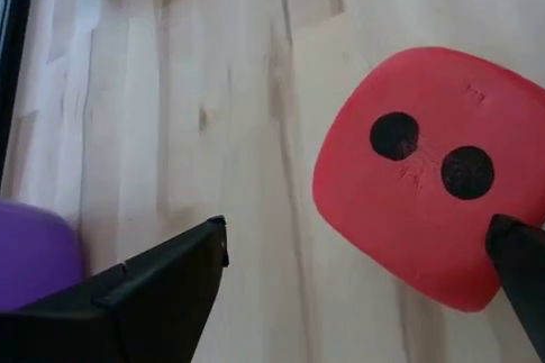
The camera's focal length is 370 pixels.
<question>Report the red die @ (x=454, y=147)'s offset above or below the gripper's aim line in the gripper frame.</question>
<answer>2.2 cm up</answer>
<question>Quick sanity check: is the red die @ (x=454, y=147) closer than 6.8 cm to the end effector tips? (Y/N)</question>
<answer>Y</answer>
